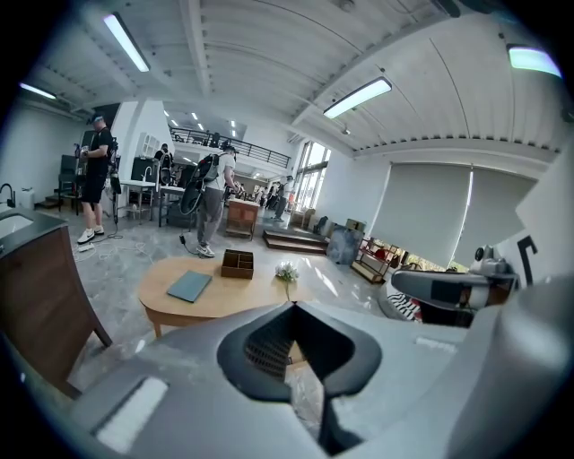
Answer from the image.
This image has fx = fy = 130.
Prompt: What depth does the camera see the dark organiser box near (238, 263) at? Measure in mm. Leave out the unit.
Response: 785

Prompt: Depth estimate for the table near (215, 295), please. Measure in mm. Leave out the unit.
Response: 580

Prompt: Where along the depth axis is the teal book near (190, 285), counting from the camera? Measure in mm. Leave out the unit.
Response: 559

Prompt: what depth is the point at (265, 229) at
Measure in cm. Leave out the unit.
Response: 315.0

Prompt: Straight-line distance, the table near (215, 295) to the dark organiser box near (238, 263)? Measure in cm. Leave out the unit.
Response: 24.4

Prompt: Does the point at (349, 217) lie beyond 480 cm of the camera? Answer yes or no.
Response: No.

